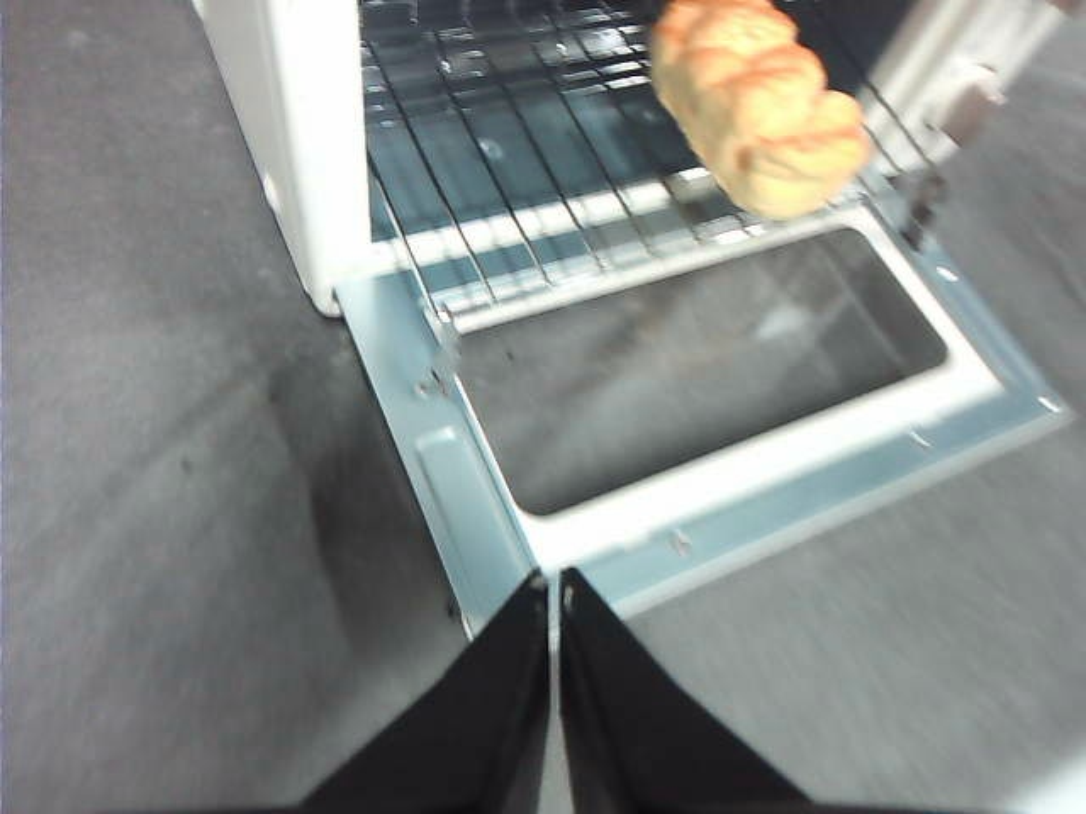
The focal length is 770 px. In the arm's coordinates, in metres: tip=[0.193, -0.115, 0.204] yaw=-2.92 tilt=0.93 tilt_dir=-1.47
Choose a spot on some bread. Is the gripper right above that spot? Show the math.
Bread: pixel (759, 105)
Where the gripper would land: (480, 764)
Offset right in the picture: about 0.090 m
Offset up in the picture: about 0.224 m
Picture right, in the arm's axes = (cos(yaw), sin(yaw)) = (cos(-2.92), sin(-2.92)) = (-0.976, -0.220)
Picture up, in the arm's axes = (-sin(yaw), cos(yaw)) = (0.220, -0.976)
Move = offset right * picture right + offset up * picture up = 0.090 * (-0.976, -0.220) + 0.224 * (0.220, -0.976) = (-0.039, -0.238) m
New position = tip + move = (0.193, -0.115) + (-0.039, -0.238) = (0.154, -0.353) m
Length of the move = sqrt((-0.039)^2 + (-0.238)^2) = 0.241 m
Lined up (within 0.02 m)? 0.241 >= 0.02, so no
